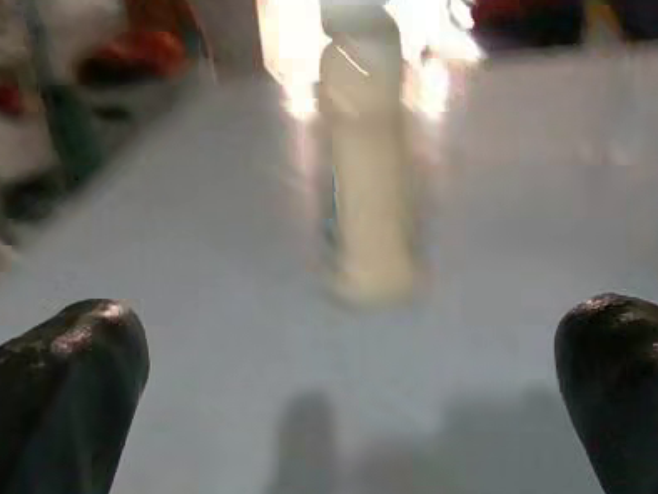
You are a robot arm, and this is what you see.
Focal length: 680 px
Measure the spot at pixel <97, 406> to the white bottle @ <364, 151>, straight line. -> approximately 22 cm
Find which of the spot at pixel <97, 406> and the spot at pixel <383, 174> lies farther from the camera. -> the spot at pixel <383, 174>
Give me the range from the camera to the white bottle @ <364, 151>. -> approximately 29 cm
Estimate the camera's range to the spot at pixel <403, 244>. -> approximately 31 cm
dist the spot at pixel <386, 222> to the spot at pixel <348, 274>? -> approximately 3 cm
